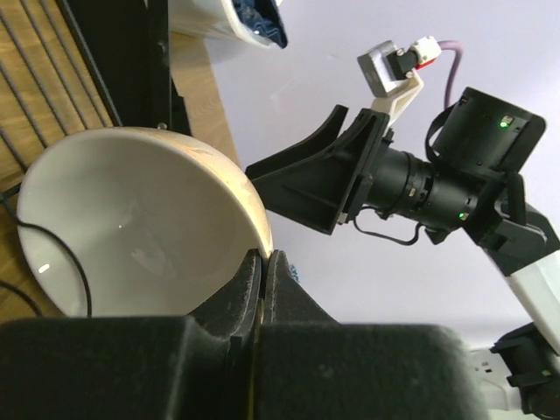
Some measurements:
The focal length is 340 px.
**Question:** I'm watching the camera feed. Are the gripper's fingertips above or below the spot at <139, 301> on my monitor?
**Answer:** above

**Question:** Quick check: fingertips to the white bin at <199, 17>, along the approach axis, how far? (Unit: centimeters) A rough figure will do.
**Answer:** 21

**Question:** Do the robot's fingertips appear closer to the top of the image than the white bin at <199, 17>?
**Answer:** no

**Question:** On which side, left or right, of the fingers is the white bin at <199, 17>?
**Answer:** left

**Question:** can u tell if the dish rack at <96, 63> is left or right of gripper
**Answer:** left

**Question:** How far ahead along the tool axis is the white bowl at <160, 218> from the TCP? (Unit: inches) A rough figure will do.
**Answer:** 1

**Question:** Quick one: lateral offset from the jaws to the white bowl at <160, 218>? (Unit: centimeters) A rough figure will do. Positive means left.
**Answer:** +6

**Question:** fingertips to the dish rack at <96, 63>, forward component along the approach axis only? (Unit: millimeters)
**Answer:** 112

